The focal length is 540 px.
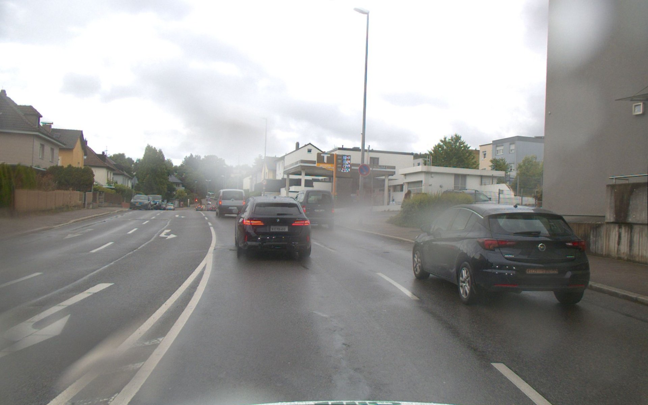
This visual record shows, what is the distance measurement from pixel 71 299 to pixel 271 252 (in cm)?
550

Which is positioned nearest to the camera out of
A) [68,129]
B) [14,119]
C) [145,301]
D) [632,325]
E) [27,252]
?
[632,325]

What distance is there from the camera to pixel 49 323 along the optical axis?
640 cm

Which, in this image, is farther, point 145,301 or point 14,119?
point 14,119

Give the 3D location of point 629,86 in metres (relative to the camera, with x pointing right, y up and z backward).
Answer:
(8.07, 2.89, -14.65)

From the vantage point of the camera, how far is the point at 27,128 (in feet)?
157

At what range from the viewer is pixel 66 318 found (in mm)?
6709

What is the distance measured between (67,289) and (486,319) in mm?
6444

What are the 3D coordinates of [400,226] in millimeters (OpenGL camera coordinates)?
(3498, -1276, -26827)

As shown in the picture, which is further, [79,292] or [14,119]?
[14,119]

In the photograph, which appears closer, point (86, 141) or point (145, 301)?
point (145, 301)

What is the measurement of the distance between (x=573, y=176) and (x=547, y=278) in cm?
1023

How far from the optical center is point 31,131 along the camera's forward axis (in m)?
48.2

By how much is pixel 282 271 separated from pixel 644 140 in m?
10.1

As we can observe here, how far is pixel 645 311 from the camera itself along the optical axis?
7481 millimetres

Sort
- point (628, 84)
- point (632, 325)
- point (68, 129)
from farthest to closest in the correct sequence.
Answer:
point (68, 129), point (628, 84), point (632, 325)

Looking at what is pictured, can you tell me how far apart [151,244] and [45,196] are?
57.8 feet

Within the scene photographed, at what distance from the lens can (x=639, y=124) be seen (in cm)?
1427

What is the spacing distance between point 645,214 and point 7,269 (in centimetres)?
1377

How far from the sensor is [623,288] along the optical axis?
887 centimetres

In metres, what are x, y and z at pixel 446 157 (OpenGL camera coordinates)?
(15.08, 5.15, -70.03)

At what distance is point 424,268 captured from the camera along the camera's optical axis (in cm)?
1044

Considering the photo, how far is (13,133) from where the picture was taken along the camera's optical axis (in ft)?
158
